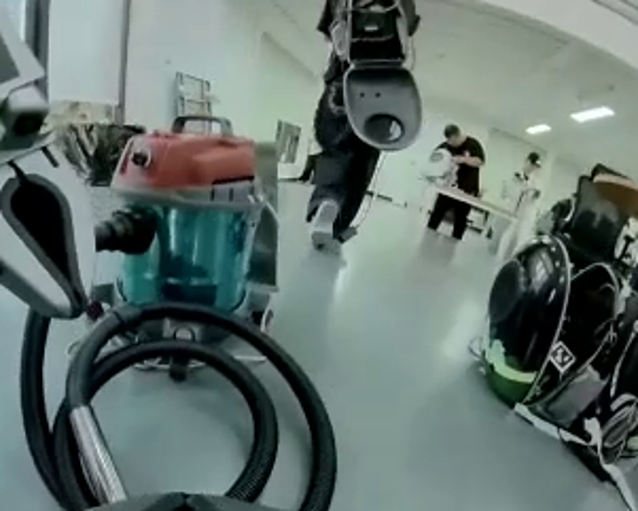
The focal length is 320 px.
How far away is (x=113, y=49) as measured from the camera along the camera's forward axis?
2.575 m

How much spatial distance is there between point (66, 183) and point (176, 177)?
0.364 metres

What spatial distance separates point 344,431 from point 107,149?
271.6 cm

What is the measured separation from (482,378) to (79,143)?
2960 mm

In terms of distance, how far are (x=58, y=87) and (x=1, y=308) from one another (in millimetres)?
2572

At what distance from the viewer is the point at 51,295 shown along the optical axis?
0.141 m

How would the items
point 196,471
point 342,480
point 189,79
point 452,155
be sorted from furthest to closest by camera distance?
point 452,155, point 189,79, point 342,480, point 196,471

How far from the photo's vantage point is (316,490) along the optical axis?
39.6 centimetres

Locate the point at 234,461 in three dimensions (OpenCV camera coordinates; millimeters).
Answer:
(-113, 318, 425)

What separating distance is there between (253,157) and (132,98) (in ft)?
10.010

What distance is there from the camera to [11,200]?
0.139 metres

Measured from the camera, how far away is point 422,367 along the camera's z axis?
0.903 m

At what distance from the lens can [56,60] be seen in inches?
79.07

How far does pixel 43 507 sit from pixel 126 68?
12.021 feet

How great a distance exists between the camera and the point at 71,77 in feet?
7.228

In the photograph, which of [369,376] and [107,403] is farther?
[369,376]

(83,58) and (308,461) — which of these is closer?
(308,461)

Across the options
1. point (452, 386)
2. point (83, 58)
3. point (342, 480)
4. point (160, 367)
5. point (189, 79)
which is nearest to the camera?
point (342, 480)

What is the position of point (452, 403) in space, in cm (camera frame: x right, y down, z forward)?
(35.4, 34.2, 78.4)

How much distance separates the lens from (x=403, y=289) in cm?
152.9

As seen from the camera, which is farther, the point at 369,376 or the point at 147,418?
the point at 369,376

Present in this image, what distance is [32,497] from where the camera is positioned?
22.4 cm

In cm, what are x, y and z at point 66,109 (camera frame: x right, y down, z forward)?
(-201.4, -145.3, 224.2)
